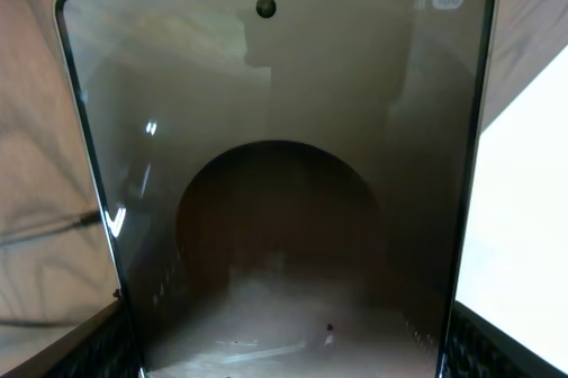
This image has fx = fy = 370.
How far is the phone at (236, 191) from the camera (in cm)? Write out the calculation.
True span: about 7.8 cm
Edge pixels: (97, 191), (469, 191)
Apparent span = 469 - 97 = 372 px
Distance = focal length * true span / apparent span = 370 * 7.8 / 372 = 7.8 cm
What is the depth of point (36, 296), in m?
0.423
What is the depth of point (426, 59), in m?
0.068
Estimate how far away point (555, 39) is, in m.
0.424
